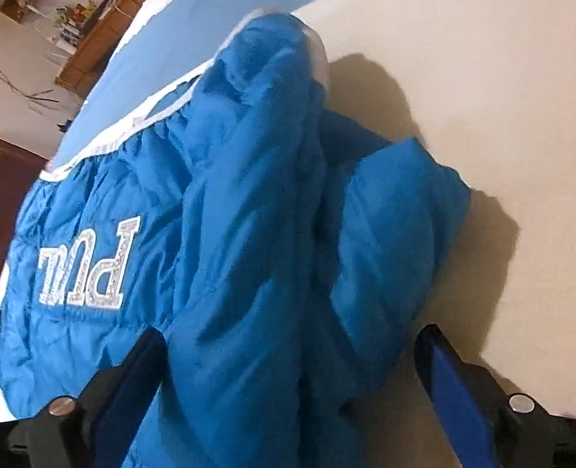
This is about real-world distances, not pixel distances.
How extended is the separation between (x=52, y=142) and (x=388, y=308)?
3.068 meters

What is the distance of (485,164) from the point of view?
12.4 centimetres

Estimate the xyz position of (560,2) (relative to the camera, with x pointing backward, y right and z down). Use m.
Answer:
(-0.118, 0.137, -0.116)

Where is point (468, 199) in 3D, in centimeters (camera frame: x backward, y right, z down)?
(-11.0, 6.0, -1.1)

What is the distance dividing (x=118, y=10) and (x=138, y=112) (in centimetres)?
223.4

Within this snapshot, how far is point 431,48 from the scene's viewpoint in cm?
16.0

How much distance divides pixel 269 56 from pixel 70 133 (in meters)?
0.636

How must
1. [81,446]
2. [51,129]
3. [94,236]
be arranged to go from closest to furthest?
1. [81,446]
2. [94,236]
3. [51,129]

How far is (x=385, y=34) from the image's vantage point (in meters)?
0.184

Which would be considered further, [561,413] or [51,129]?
[51,129]

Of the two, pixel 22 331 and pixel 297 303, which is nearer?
pixel 297 303

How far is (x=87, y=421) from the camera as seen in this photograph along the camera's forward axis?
0.066 meters

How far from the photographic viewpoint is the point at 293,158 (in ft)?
0.383

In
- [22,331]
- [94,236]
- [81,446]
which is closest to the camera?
[81,446]

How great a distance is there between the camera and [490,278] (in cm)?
11.1

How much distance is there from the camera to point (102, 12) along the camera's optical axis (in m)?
2.174

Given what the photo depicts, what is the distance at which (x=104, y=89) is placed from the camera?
0.571 metres

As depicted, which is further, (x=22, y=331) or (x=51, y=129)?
(x=51, y=129)

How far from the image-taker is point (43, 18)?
7.428 ft

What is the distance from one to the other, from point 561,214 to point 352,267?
7.7cm

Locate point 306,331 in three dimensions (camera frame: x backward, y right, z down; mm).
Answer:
(-101, 5, 28)

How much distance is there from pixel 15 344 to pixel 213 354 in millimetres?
319

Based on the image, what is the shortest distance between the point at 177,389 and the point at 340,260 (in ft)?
0.200
